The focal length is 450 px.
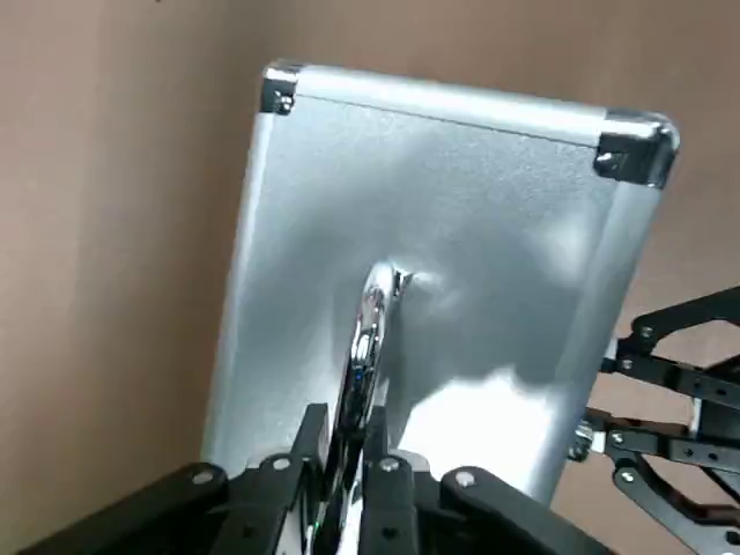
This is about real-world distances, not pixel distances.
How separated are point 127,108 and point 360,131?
0.836 ft

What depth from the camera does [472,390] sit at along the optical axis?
16.0 cm

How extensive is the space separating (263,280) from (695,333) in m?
0.383

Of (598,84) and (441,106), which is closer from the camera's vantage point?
(441,106)

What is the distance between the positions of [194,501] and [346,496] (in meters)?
0.049

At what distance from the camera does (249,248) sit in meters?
0.174

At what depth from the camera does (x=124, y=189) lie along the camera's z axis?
335mm

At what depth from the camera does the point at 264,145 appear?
16.1 centimetres

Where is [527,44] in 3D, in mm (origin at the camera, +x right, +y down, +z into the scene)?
(113, -174, 323)

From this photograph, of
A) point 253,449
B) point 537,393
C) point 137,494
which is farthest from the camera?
point 253,449

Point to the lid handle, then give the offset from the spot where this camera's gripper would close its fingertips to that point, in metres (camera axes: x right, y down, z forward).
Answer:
(372,335), offset (0.009, -0.035, -0.019)

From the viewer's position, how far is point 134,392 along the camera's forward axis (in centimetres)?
37.2

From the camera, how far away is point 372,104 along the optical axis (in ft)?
0.495

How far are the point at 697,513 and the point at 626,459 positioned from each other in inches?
1.46

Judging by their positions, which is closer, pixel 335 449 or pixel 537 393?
pixel 335 449

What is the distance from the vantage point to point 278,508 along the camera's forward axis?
8.6cm

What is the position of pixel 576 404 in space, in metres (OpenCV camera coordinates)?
(0.070, 0.041, 0.154)

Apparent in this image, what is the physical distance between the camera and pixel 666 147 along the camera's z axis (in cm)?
13.0
